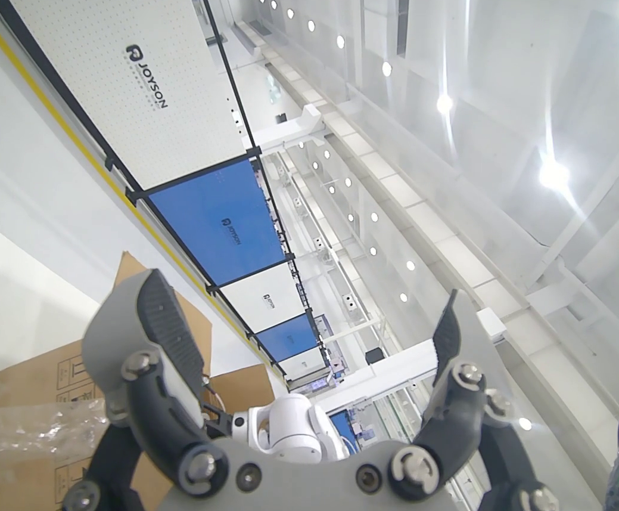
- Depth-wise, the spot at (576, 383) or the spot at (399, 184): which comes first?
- Pretty sure it's the spot at (576, 383).
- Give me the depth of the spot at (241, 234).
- Somewhere near 3.14 metres.
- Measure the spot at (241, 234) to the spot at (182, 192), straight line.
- Approximately 0.77 metres.
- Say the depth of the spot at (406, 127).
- 6.83 metres or so.
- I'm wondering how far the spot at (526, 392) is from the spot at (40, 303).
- 8.10 metres
